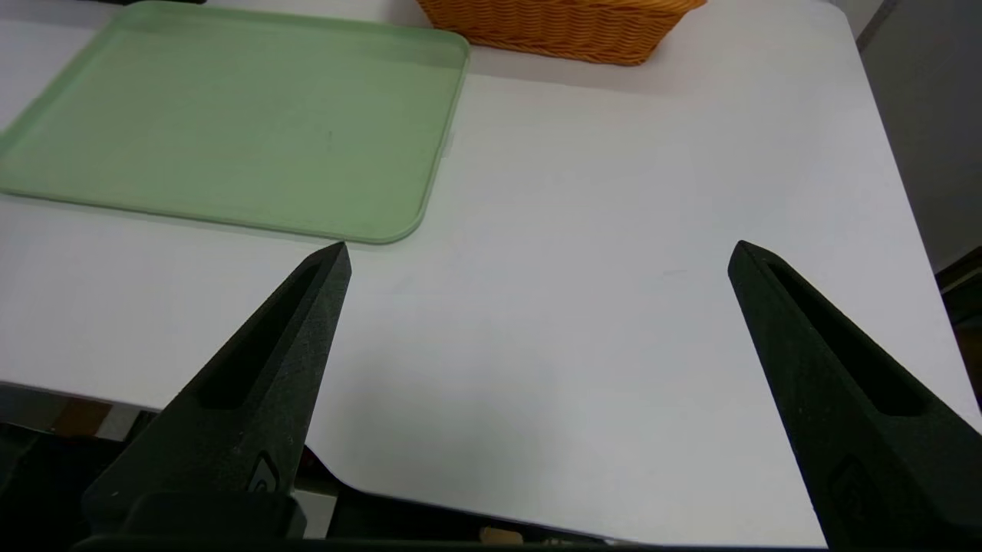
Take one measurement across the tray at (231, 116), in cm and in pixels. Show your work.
Actual span: about 38.2 cm
Edge pixels: (46, 87), (446, 142)
Span in pixels = sqrt((446 - 46)^2 + (142 - 87)^2) = 404 px
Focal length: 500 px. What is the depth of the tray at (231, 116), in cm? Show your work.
Distance from the camera = focal length * actual span / span in pixels = 500 * 38.2 / 404 = 47.3 cm
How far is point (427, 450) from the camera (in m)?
0.309
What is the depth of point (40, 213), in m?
0.399
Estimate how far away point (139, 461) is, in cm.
6.4
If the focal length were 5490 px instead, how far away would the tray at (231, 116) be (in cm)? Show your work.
Distance from the camera = focal length * actual span / span in pixels = 5490 * 38.2 / 404 = 519.1 cm
